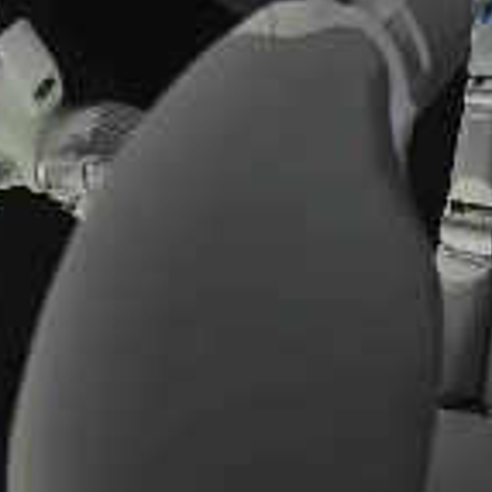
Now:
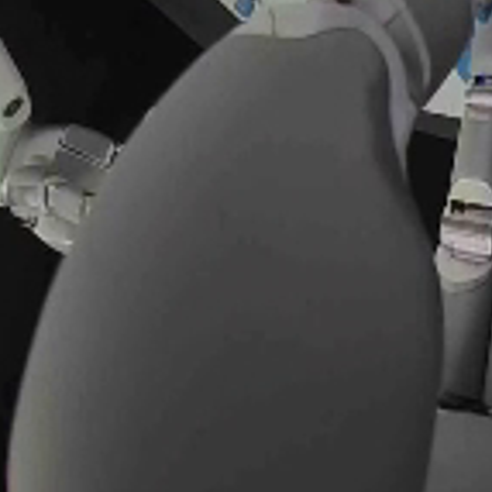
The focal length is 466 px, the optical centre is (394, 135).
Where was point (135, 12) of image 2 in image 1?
out of view
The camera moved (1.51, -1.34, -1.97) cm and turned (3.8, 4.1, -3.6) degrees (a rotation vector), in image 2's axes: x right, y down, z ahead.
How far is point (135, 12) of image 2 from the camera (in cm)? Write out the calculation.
Match in image 1: out of view, so can't triangulate
Depth ≈ 65.7 cm
